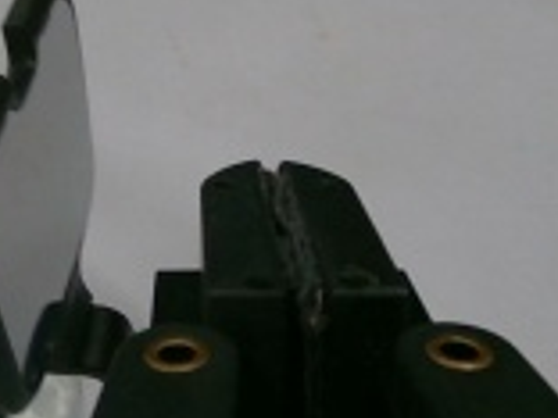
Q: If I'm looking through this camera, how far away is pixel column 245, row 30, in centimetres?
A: The picture puts pixel column 245, row 30 at a depth of 39.3 cm.
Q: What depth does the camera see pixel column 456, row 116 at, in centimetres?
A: Pixel column 456, row 116 is at a depth of 35.7 cm.
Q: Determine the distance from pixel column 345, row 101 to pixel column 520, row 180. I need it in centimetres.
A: The Euclidean distance from pixel column 345, row 101 to pixel column 520, row 180 measures 8.4 cm.
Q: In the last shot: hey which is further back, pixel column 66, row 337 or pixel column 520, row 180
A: Of pixel column 66, row 337 and pixel column 520, row 180, the one with the larger depth is pixel column 520, row 180.
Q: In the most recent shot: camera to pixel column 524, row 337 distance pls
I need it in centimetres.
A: The z-distance from the camera to pixel column 524, row 337 is 28.4 cm.
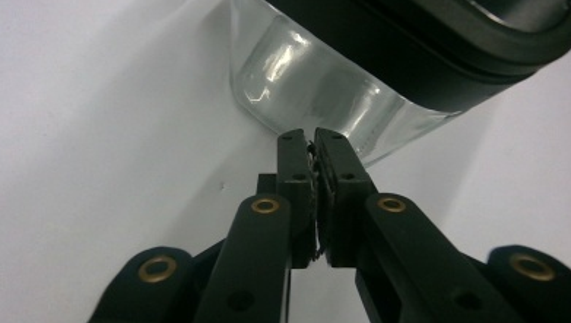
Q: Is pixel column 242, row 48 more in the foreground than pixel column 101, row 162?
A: nope
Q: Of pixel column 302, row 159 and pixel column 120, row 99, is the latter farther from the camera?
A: yep
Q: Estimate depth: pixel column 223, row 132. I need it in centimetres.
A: Pixel column 223, row 132 has a depth from the camera of 13.2 cm.
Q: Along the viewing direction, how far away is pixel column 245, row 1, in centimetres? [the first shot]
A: The depth of pixel column 245, row 1 is 41.0 cm.
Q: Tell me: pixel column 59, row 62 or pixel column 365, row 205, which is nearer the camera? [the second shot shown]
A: Between pixel column 59, row 62 and pixel column 365, row 205, the one closer to the camera is pixel column 365, row 205.
